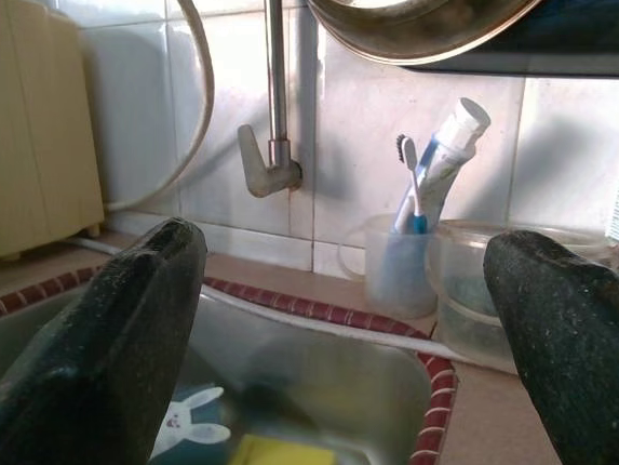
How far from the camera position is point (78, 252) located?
0.542 meters

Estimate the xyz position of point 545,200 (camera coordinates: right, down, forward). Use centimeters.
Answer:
(20.4, -2.8, 37.3)

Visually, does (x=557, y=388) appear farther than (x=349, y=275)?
No

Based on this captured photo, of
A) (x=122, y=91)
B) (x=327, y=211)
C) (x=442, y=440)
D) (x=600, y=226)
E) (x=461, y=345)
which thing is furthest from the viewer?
(x=122, y=91)

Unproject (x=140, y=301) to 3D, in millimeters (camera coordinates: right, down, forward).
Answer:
(-26, 10, 66)

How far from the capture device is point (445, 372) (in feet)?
1.045

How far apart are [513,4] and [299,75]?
0.215 metres

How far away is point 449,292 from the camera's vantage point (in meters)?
0.316

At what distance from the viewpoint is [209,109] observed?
444 millimetres

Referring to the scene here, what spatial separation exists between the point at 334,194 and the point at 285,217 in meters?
0.069

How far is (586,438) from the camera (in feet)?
0.221

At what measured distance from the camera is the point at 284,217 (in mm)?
496

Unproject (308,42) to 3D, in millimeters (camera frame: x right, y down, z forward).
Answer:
(-1, -191, 429)

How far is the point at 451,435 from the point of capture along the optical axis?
0.853 feet

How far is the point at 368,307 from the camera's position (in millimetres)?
414

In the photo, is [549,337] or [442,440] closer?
[549,337]

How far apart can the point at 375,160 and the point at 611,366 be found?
1.250ft

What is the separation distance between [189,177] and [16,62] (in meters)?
0.217

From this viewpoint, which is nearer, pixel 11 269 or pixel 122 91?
pixel 11 269

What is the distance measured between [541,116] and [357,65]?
17.1 centimetres

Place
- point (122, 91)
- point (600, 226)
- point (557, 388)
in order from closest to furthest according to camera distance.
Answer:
point (557, 388) → point (600, 226) → point (122, 91)

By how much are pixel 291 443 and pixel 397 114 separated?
0.331m

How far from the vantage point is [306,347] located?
40.8 centimetres
